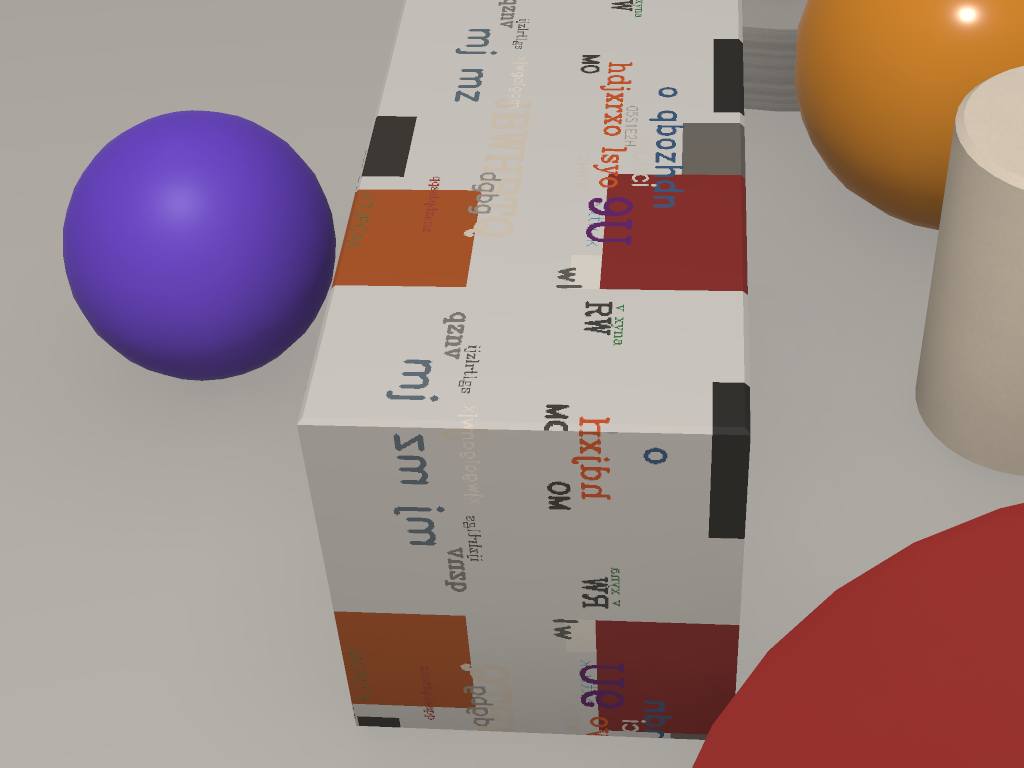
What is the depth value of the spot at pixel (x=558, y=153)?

~29.8 centimetres

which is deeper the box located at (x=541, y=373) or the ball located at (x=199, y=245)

the ball

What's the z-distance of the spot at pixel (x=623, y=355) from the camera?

~25.9 centimetres

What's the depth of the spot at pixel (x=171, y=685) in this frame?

~31.4 centimetres

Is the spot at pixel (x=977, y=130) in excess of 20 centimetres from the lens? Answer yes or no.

yes

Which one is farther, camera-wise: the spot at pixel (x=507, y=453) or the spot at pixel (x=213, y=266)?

the spot at pixel (x=213, y=266)

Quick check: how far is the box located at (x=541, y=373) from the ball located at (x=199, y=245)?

~10.5 centimetres

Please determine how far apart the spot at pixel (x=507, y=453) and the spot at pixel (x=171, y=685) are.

~9.8 centimetres

